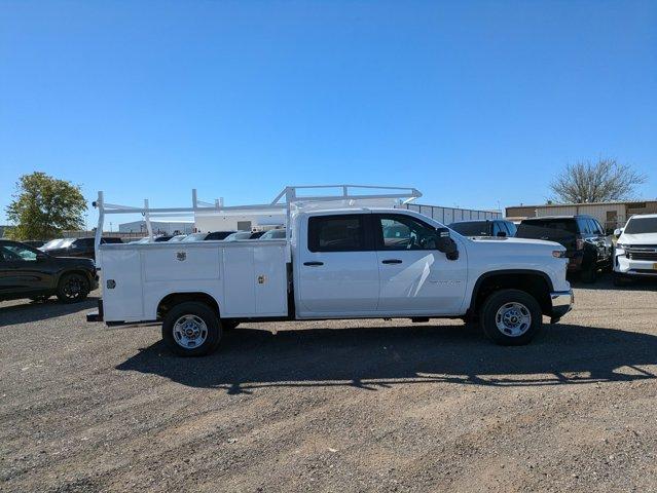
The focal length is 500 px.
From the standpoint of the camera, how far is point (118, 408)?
196 inches

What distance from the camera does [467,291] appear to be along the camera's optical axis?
21.8 feet

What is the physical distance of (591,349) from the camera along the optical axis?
6.50m

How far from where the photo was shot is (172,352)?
6.82m

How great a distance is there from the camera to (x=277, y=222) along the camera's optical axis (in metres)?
7.21

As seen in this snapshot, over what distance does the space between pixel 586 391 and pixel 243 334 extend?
4990 millimetres

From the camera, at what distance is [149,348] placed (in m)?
7.34

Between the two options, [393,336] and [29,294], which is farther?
[29,294]

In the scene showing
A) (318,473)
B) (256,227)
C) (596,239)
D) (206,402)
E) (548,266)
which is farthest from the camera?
(596,239)

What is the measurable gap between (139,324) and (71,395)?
1.44 meters

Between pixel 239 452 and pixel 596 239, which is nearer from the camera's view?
pixel 239 452

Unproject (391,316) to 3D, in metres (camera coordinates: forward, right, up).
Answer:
(6.74, 0.84, -0.94)

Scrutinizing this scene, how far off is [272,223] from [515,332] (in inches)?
144

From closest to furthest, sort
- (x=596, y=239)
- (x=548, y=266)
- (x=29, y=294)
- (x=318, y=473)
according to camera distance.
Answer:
(x=318, y=473) → (x=548, y=266) → (x=29, y=294) → (x=596, y=239)

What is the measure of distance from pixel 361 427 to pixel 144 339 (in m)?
4.86

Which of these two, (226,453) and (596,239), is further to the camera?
(596,239)

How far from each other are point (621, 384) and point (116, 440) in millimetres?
4861

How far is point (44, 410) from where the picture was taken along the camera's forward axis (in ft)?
16.4

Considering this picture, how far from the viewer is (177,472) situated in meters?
3.64

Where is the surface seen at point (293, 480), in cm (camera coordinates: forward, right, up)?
(349, -24, -162)

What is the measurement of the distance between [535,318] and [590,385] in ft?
5.25

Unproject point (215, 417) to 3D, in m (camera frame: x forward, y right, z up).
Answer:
(4.64, -1.04, -1.58)

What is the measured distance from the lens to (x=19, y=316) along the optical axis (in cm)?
1100
